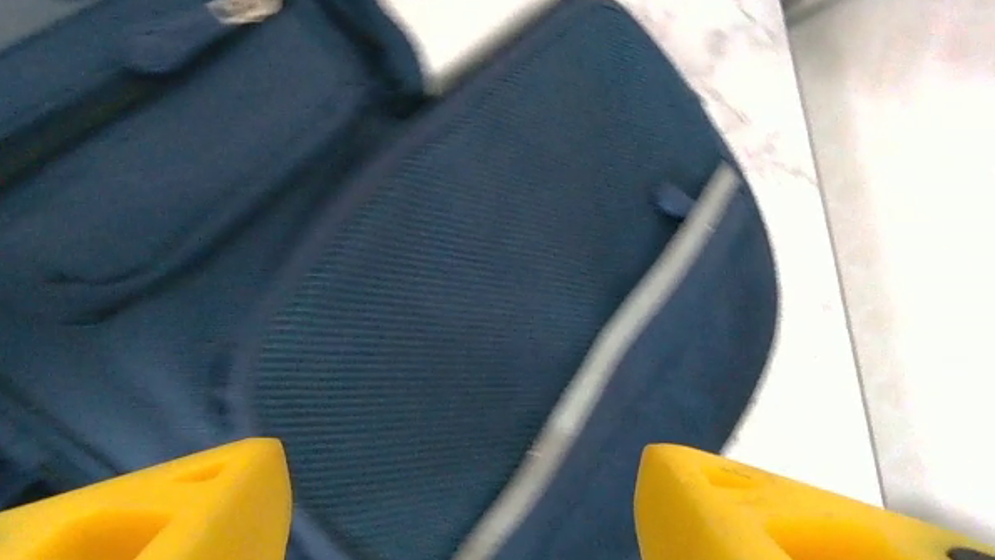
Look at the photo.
Query: Suppose a check flags an error unless the zip at (156, 50) sits left of the gripper from the camera's view. Would the check pass?
Result: yes
Query: To put the bag at (310, 159) at the image centre by sliding the object itself, should it move right or left?
Result: right
Query: Splitting the photo down the middle, which half would be safe to throw away if the zip at (156, 50) is needed, left or right?
Result: right
